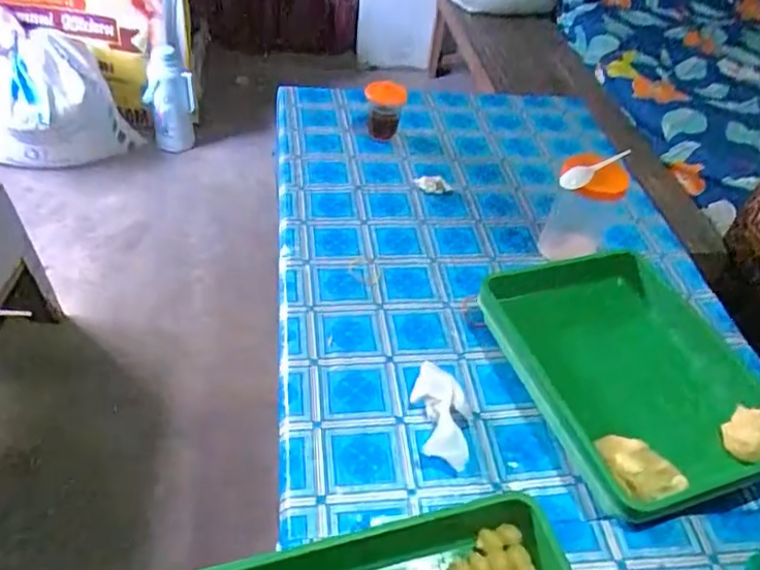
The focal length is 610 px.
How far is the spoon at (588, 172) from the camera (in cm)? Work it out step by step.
Edges: (571, 190), (628, 149)
Physical size across the view ≈ 10.6 cm
Size in pixels = √((628 - 571)² + (190 - 149)²) = 70 px
Distance = focal length · physical size / size in pixels = 610 · 10.6 / 70 = 92.4 cm
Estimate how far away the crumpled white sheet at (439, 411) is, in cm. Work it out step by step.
Edges: (430, 362), (457, 472)
Physical size across the view ≈ 13.6 cm
Size in pixels = √((457 - 430)² + (472 - 362)²) = 113 px
Distance = focal length · physical size / size in pixels = 610 · 13.6 / 113 = 73.4 cm
